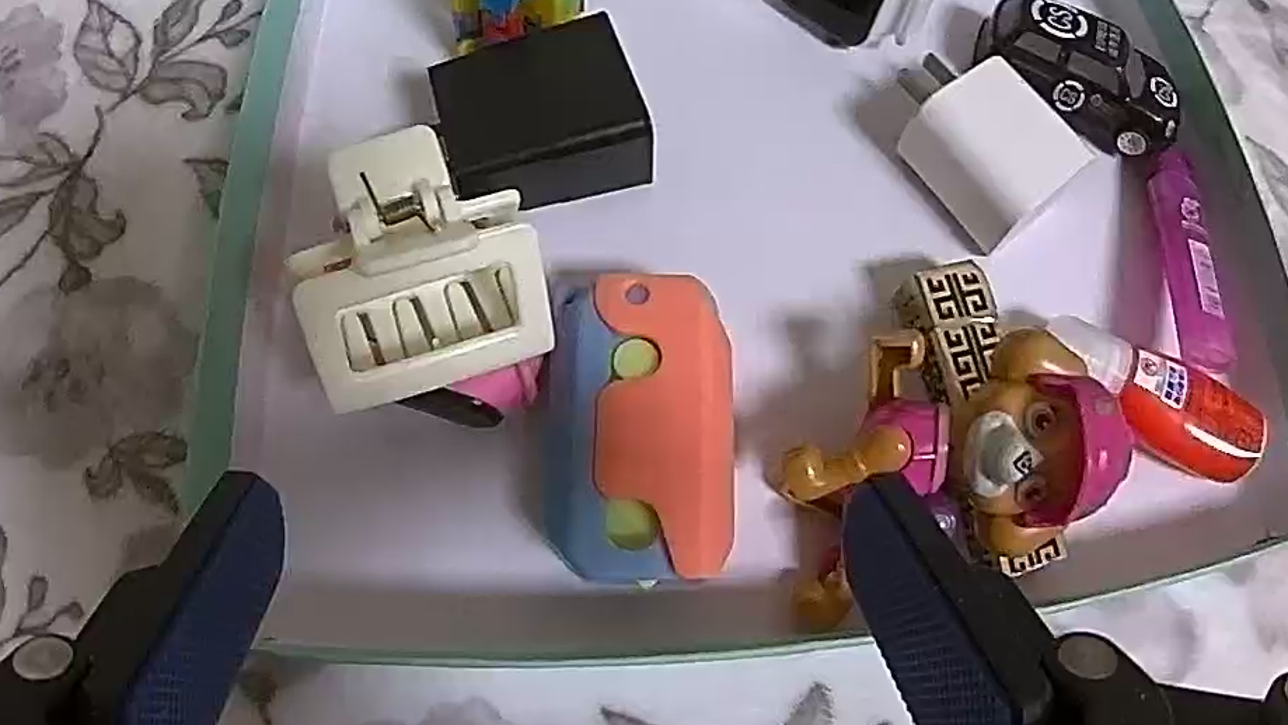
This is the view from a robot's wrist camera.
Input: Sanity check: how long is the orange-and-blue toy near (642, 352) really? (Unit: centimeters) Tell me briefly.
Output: About 7 cm.
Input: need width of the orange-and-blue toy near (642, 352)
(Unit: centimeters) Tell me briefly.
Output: Best guess: 4 cm.
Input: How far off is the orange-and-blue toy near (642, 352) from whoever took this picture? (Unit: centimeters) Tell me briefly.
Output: Around 19 cm.
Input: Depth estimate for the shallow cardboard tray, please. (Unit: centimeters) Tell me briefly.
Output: Estimated at 23 cm.
